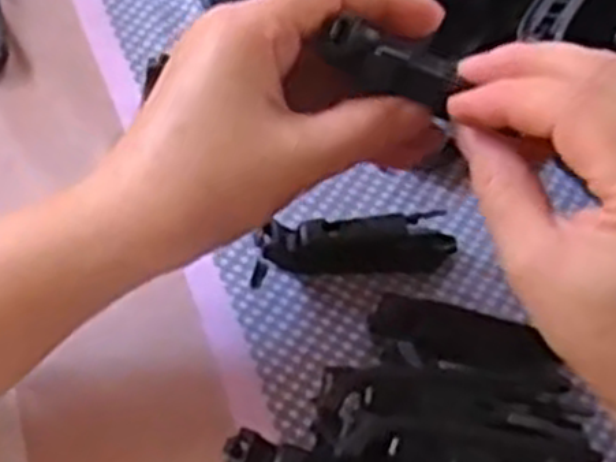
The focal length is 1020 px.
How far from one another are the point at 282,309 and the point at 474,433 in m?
0.085

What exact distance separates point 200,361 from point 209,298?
0.024 metres

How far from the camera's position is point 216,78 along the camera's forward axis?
303 mm

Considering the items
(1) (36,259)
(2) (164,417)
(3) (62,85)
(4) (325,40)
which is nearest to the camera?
(1) (36,259)

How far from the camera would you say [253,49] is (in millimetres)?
304

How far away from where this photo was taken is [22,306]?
294 mm

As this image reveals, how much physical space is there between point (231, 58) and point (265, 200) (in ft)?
0.145

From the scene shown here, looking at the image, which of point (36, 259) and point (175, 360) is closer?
point (36, 259)

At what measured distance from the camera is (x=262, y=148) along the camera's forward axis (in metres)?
0.304

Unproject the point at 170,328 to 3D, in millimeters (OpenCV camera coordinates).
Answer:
(-51, 36, 374)

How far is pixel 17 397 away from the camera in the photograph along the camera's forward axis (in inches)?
13.84

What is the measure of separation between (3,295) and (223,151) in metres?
0.077

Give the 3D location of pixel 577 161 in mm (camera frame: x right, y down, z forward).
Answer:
(74, -19, 296)

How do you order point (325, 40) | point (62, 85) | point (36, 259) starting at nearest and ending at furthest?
1. point (36, 259)
2. point (325, 40)
3. point (62, 85)

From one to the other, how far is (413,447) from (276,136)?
0.107 m

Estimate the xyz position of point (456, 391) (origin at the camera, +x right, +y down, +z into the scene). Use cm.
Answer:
(4.8, 5.2, 34.1)

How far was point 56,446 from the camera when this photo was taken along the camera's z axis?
13.66 inches

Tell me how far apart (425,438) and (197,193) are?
10.7 cm

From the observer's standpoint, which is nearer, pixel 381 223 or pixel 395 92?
pixel 395 92

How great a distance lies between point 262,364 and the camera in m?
0.369

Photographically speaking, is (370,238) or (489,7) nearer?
(370,238)

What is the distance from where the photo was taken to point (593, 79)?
300 mm

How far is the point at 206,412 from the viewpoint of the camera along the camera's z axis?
0.358 m
